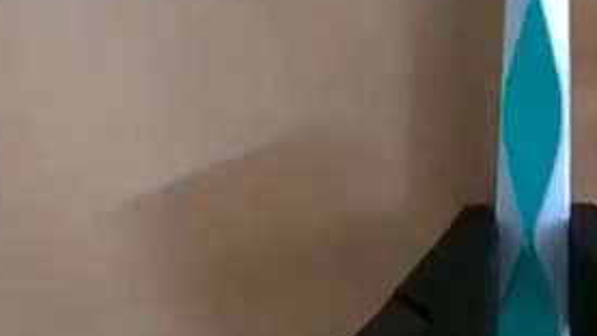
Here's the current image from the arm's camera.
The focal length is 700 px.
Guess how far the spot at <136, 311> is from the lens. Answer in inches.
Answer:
5.4 in.
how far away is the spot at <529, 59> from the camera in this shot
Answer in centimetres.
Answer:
9.7 cm.
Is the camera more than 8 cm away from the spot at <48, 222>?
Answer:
Yep.
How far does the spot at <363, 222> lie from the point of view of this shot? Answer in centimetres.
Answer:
12.2 cm.
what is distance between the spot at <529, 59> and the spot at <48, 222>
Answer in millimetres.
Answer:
90 mm.
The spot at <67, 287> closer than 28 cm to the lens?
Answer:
Yep.
